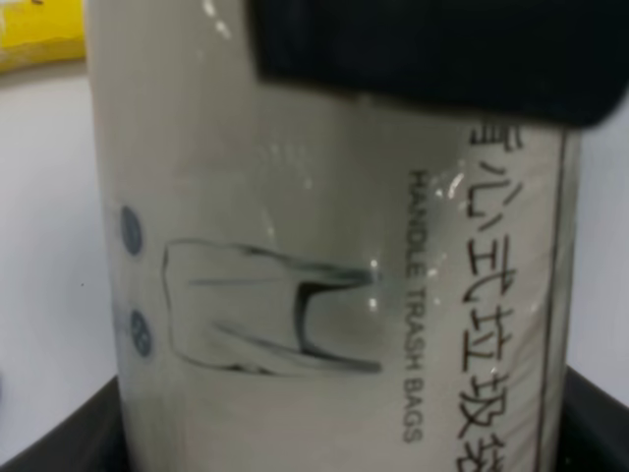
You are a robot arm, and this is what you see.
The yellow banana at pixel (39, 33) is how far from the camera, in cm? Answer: 32.5 centimetres
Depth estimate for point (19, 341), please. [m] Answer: 0.333 metres
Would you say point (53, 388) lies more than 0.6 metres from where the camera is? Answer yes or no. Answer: no
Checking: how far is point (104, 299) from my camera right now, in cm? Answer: 33.0 centimetres
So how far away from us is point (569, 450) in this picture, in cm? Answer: 7.4 centimetres
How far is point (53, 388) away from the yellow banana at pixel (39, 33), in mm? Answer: 191 millimetres
